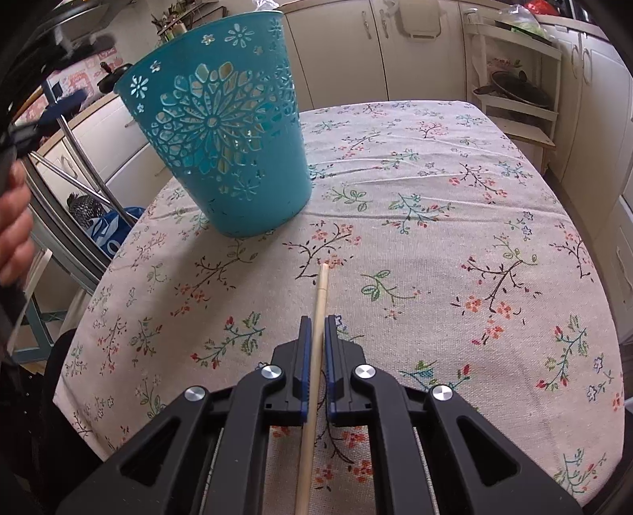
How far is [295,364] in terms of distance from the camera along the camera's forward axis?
84mm

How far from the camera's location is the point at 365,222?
17.5 centimetres

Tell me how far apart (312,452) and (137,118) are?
8.57 inches

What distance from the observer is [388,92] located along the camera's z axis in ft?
2.95

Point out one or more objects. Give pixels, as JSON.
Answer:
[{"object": "counter", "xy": [570, 22]}]

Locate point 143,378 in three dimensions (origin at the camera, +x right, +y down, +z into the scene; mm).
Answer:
(-125, 86, 128)

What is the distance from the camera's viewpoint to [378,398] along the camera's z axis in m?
0.06

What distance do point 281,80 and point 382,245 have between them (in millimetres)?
129

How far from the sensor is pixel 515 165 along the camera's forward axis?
0.17 meters

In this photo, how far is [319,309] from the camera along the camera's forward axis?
0.446ft

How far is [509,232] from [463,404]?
0.14 meters

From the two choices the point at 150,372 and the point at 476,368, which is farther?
the point at 150,372

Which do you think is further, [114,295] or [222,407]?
[114,295]

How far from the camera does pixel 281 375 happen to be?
75 millimetres

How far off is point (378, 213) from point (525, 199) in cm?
13.3

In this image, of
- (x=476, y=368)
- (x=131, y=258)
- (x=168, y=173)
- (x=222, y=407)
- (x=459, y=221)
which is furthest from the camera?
(x=168, y=173)

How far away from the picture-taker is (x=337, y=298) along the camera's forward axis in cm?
14.1

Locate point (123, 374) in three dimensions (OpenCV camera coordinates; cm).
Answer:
(-15.4, 9.1, 13.2)
